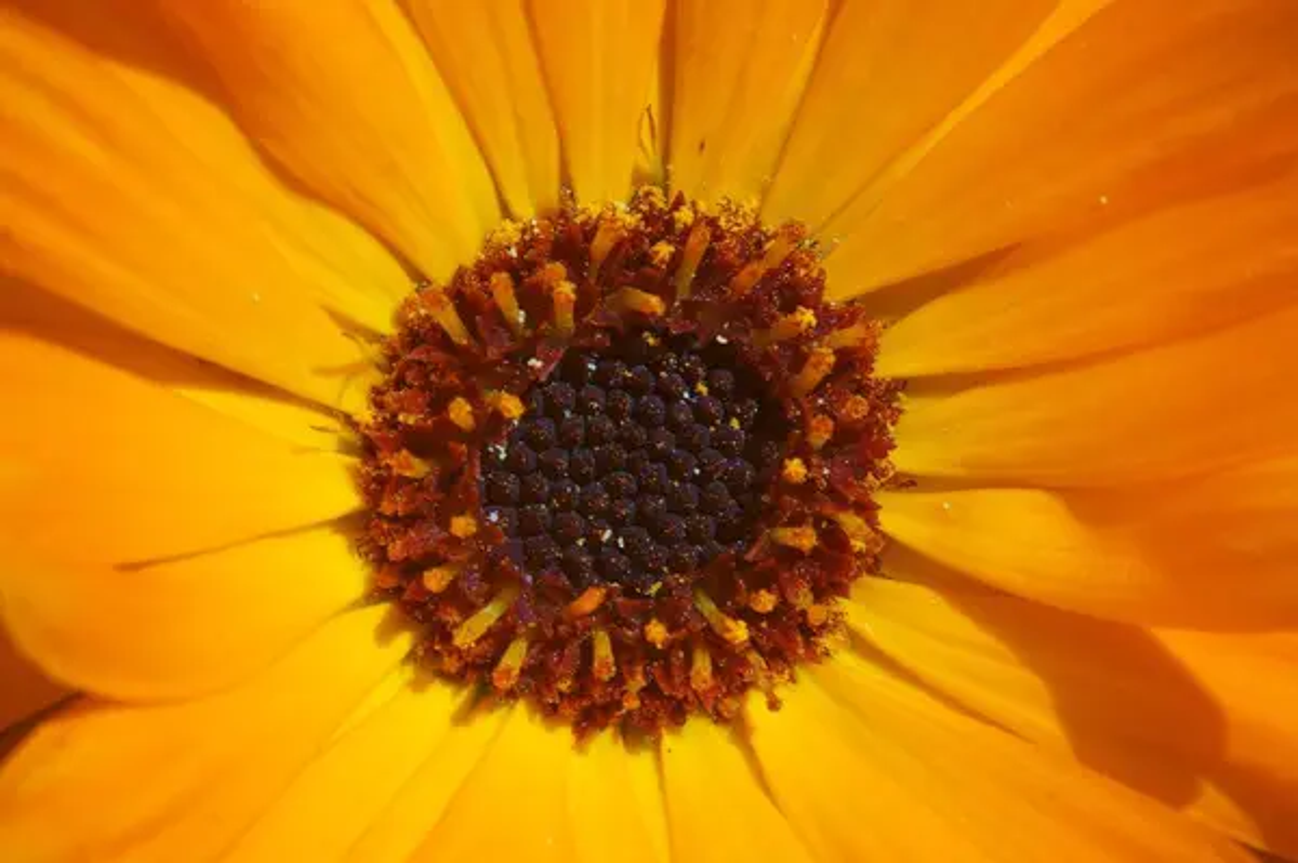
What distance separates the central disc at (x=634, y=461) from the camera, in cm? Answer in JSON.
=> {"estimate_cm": 7}
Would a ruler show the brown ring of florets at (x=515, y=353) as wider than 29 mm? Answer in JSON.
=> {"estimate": false}
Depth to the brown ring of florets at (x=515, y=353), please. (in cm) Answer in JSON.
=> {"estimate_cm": 7}
